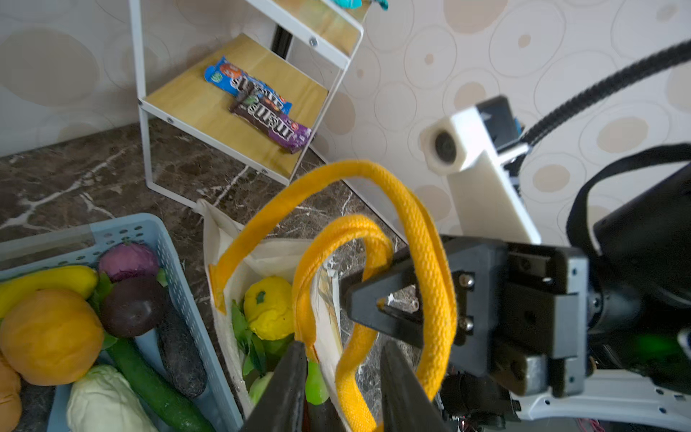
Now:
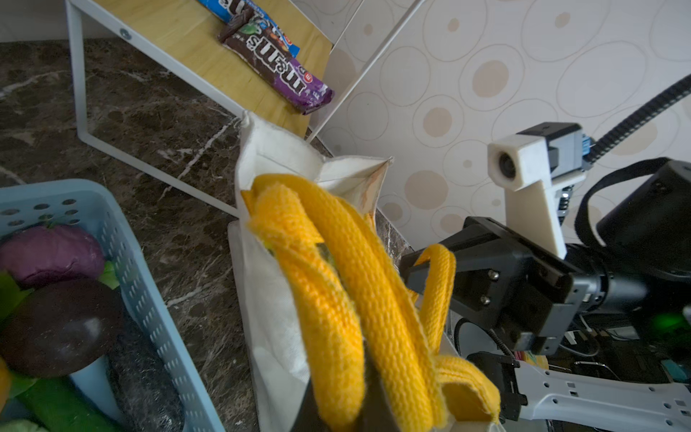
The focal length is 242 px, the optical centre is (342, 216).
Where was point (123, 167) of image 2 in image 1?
[174, 203]
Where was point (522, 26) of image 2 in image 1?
[489, 51]
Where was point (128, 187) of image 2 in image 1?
[176, 217]
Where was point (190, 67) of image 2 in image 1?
[208, 134]
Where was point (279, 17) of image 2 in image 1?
[279, 82]
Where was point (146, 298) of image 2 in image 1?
[182, 293]
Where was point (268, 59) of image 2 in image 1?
[263, 119]
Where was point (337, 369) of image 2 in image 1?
moved
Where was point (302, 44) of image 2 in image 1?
[297, 99]
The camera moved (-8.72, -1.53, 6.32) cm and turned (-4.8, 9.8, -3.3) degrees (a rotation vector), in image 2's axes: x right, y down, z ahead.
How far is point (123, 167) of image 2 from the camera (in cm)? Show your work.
Match in image 1: (174, 203)
Lens distortion: small
With the camera's turn undone = (174, 203) rotated by (4.8, -9.8, 3.3) degrees = (103, 166)
Parallax in x = 103 - 123 = -20 px
Pixels from centre = 103 - 342 = -239 px
Depth = (focal length * move right - pixels from centre * move ahead) / parallax = (242 * (-8.72) - (-239) * 6.32) / (-20) = (-2110.24 - (-1510.48)) / (-20) = -599.76 / (-20) = 30.0 cm
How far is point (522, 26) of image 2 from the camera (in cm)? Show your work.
Match in image 1: (489, 51)
Lens distortion: small, but non-square pixels can throw off triangulation
Depth by eye: about 39.9 cm
